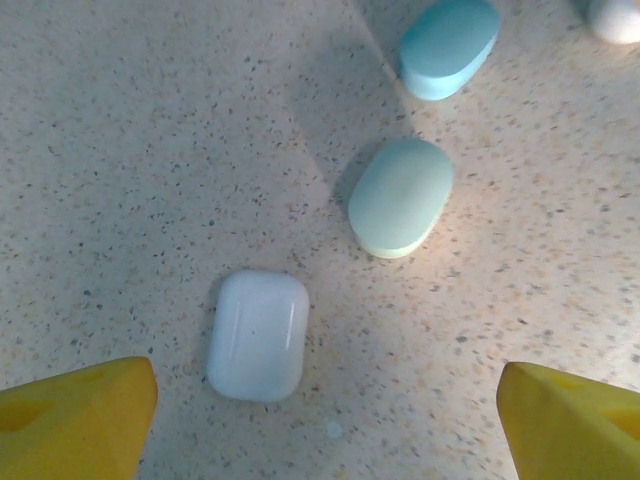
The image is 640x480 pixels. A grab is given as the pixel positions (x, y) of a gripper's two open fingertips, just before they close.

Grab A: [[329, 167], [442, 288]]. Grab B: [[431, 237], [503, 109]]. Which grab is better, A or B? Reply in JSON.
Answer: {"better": "A", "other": "finger_hits_object"}

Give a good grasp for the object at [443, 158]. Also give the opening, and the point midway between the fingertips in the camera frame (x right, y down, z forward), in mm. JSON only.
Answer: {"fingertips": [[344, 180], [456, 234]], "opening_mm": 63, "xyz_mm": [40, -17, 199]}

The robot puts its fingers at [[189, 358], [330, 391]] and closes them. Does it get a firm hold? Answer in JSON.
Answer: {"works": true}

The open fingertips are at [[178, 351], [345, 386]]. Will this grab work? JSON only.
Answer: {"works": true}

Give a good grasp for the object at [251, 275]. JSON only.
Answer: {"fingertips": [[201, 325], [330, 342]]}

